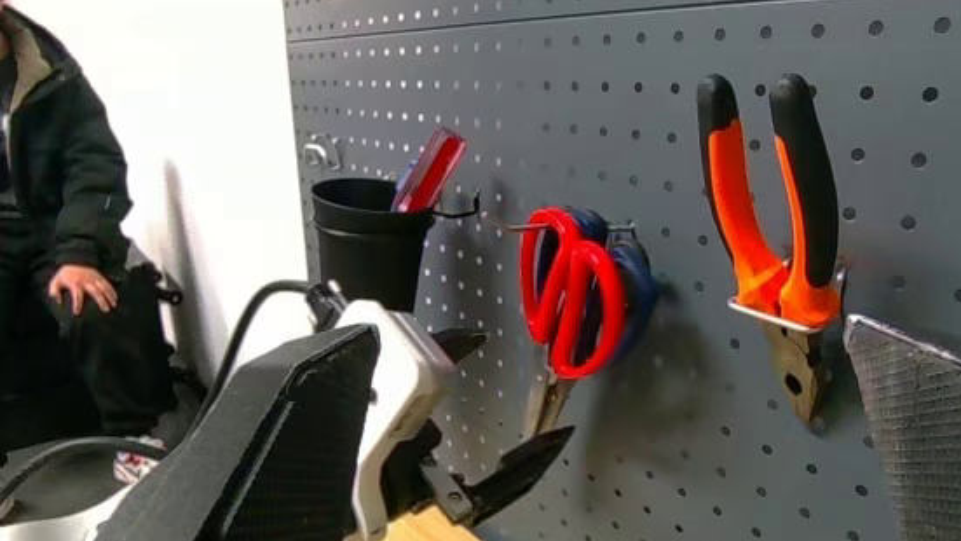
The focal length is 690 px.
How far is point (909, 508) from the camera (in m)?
0.088
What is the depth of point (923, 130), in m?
0.251
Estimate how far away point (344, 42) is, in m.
0.602
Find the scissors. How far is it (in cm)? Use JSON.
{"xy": [590, 290], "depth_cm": 34.6}
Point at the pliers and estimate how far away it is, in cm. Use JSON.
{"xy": [796, 295], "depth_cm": 25.3}
